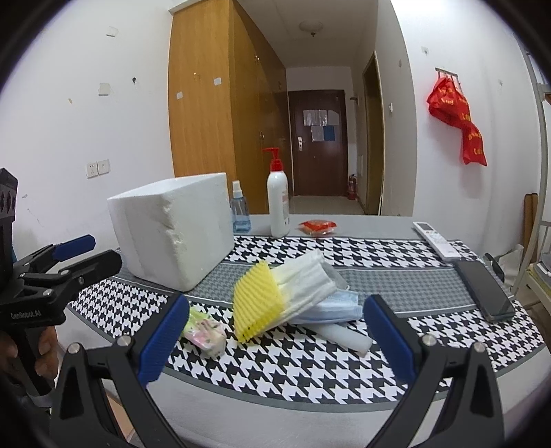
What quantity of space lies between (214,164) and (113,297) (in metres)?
1.399

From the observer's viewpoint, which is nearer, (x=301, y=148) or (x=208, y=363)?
(x=208, y=363)

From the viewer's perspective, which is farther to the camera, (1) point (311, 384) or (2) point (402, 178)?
(2) point (402, 178)

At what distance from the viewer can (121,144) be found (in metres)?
1.019

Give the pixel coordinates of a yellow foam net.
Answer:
(257, 303)

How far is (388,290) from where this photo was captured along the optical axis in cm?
27.6

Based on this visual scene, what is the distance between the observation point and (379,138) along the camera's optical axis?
2299 mm

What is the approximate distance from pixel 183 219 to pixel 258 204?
1.785 meters

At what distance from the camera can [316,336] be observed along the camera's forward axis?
21.9 centimetres

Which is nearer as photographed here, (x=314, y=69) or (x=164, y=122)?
(x=164, y=122)

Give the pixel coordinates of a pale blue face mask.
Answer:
(339, 307)

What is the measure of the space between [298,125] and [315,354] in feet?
12.969

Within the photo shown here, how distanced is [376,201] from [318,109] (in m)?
2.023

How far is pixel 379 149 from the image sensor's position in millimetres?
2369

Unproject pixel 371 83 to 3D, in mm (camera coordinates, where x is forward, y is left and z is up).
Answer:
(1993, -1229, 1934)

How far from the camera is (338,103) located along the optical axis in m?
3.161

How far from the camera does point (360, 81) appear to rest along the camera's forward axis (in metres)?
2.310

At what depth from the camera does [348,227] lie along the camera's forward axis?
1.656ft

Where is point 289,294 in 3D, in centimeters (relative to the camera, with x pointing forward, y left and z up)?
(22.3, -1.5, -6.5)

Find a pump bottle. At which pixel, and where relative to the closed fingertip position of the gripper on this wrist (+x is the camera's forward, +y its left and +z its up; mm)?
(278, 203), offset (321, -4, 103)
